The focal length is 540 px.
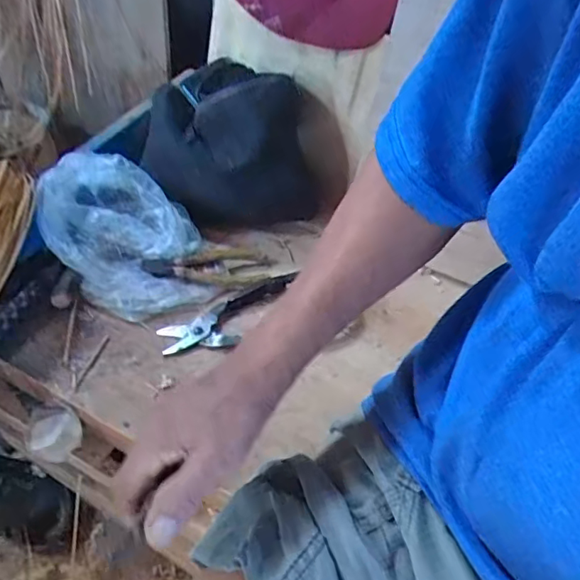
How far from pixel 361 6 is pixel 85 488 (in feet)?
2.268

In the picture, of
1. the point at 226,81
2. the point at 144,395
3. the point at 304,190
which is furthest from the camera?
the point at 304,190

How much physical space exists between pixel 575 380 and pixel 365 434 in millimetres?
167

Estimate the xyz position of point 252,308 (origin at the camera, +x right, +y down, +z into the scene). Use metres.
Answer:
(-0.044, 0.022, 0.635)

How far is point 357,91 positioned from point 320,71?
0.198 feet

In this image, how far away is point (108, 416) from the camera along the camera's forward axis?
1.786 feet

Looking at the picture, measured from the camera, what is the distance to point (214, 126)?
0.660 metres

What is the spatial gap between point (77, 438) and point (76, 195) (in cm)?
28.1

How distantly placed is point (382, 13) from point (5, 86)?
2.336ft

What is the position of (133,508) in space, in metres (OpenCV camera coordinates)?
(-0.091, 0.127, 0.312)

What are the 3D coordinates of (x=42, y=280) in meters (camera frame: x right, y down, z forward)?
(-0.293, -0.011, 0.650)

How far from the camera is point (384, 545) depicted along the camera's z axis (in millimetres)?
335

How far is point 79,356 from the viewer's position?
0.592 m

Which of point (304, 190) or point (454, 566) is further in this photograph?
point (304, 190)

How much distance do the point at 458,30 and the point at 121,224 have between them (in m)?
0.467

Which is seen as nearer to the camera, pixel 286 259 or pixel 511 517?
pixel 511 517

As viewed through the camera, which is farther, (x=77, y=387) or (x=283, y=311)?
(x=77, y=387)

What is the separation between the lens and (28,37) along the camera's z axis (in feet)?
3.054

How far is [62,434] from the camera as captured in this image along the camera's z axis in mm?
558

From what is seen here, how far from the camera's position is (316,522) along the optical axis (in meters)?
0.343

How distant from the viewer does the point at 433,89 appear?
0.316 metres

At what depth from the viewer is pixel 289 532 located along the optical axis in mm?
337

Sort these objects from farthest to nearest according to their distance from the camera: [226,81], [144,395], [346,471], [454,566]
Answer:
[226,81], [144,395], [346,471], [454,566]
